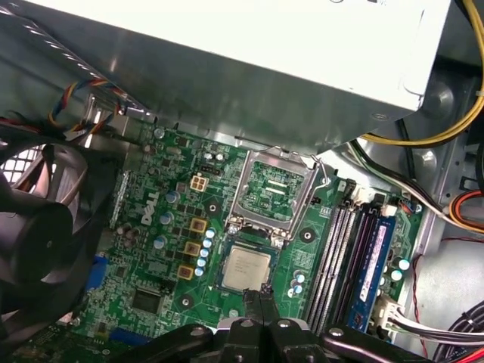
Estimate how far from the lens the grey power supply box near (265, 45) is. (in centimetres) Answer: 8.7 cm
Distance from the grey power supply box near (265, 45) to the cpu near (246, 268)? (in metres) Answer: 0.170 m
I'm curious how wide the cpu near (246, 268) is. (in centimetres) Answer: 3.3 cm
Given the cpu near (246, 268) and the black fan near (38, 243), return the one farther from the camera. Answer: The cpu
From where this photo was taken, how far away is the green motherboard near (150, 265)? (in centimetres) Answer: 22.9 cm
